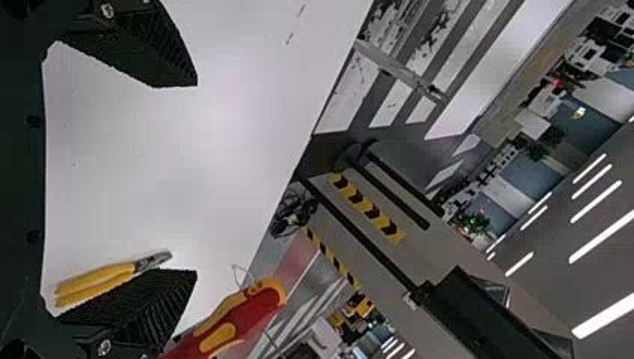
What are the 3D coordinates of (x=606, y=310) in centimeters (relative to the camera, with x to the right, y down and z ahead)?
(306.2, 140.4, 340.7)

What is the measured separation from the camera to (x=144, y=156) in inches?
15.09

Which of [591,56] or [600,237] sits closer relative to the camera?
[600,237]

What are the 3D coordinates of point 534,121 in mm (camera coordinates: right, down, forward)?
(6163, -1593, 9115)

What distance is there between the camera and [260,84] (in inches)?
17.21

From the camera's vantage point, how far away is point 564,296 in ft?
14.908

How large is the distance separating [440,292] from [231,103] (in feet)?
5.336

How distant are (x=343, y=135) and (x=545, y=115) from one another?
322.93 inches

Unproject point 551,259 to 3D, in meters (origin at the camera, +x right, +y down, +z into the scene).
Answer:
(4.517, 1.577, 6.203)

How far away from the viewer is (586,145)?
35.769 feet

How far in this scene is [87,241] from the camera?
410 mm

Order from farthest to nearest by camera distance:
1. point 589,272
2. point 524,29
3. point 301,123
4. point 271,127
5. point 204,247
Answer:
point 589,272 > point 524,29 > point 204,247 > point 301,123 > point 271,127

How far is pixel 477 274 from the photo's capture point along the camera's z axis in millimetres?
2625

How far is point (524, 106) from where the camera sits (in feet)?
27.189

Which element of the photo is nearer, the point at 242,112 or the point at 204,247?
the point at 242,112

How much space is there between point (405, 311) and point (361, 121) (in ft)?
5.129

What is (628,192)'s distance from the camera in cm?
585.4

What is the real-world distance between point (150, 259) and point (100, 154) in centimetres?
24.3

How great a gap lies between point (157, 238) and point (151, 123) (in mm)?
225

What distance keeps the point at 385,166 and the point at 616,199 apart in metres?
5.880

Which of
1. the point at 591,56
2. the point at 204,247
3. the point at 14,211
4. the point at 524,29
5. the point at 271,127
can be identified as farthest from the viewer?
the point at 591,56

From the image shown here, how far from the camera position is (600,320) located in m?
3.337

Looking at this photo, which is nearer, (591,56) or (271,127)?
(271,127)
